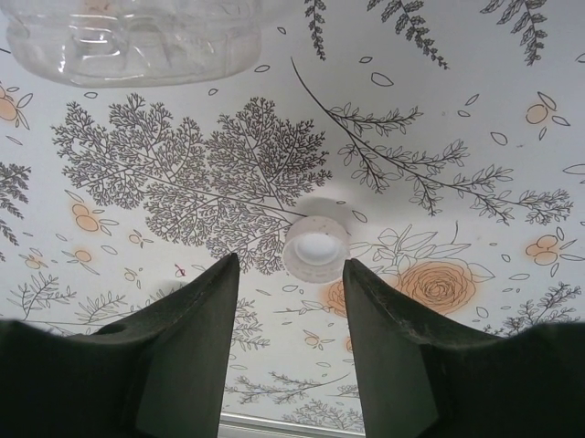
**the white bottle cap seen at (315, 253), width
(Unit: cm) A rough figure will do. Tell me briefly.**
Edge to edge, the white bottle cap seen at (315, 253) spans 3 cm.

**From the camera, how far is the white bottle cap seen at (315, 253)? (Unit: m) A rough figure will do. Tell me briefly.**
The white bottle cap seen at (315, 253) lies at roughly 0.17 m from the camera.

